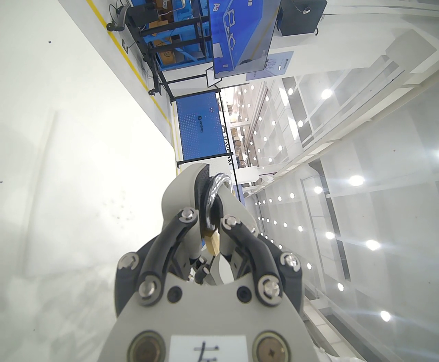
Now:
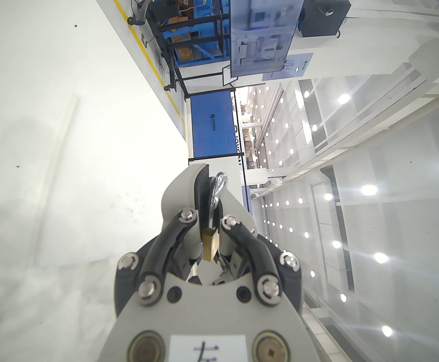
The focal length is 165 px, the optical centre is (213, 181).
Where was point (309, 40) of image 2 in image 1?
[289, 39]
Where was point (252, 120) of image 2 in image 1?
[240, 120]
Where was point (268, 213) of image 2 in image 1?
[261, 210]
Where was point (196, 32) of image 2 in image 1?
[177, 36]
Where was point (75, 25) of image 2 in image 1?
[49, 41]
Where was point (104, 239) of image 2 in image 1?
[91, 247]
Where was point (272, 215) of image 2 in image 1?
[266, 212]
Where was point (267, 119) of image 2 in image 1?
[254, 117]
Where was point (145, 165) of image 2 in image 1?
[130, 171]
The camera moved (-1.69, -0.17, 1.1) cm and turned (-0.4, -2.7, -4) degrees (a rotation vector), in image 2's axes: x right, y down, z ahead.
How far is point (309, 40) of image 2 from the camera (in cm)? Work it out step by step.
Same point in image 1: (289, 39)
Lens distortion: too large to triangulate
Depth by eye ≈ 232.3 cm
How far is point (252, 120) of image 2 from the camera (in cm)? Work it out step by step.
Same point in image 1: (240, 120)
Lens distortion: small
Without the rotation = (240, 120) rotated by (0.4, 2.7, 4) degrees = (252, 120)
Parallax in x = 252 − 252 = 0 px, too small to triangulate
Depth by eye ≈ 821.8 cm
